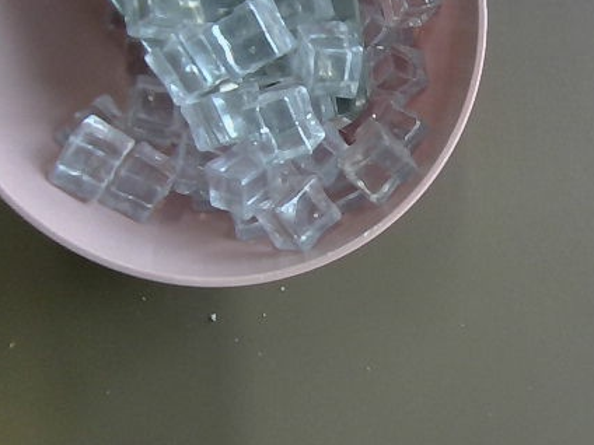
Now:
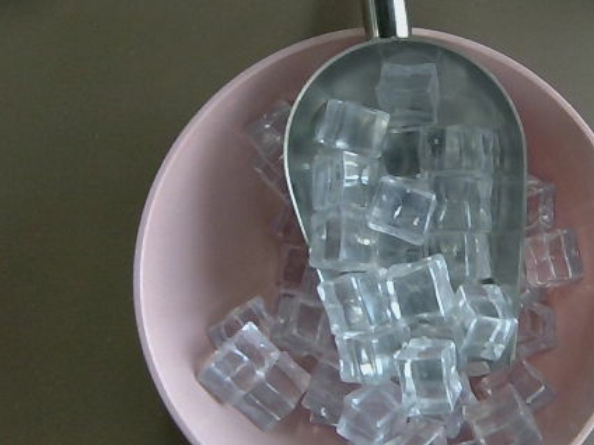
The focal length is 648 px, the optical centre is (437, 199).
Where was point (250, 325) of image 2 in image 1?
[93, 118]
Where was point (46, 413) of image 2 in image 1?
out of view
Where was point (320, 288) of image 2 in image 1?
[149, 60]
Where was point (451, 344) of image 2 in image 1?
[302, 89]
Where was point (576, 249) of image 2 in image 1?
out of view
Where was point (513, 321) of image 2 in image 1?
[358, 50]
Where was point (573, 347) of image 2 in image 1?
[442, 79]
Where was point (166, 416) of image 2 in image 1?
[58, 242]
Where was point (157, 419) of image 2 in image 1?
[50, 247]
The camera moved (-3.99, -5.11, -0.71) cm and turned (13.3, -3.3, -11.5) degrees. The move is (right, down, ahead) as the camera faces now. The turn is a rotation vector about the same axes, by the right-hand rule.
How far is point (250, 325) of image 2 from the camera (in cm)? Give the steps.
Same point in image 1: (93, 118)
Lens distortion: small
Corrected for the turn = (93, 118) rotated by (-13.3, 3.3, 11.5) degrees = (151, 207)
Parallax in y = 207 - 325 = -118 px
Pixels from centre = 207 - 199 = 8 px
Depth = (focal length · move down - pixels from centre · move ahead) / parallax = (648 · (-5.11) - 8 · (-0.71)) / (-118) = (-3311.28 - (-5.68)) / (-118) = -3305.6 / (-118) = 28.0 cm
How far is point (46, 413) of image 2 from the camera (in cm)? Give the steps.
Same point in image 1: out of view, so can't triangulate
Depth by eye ≈ 32.7 cm
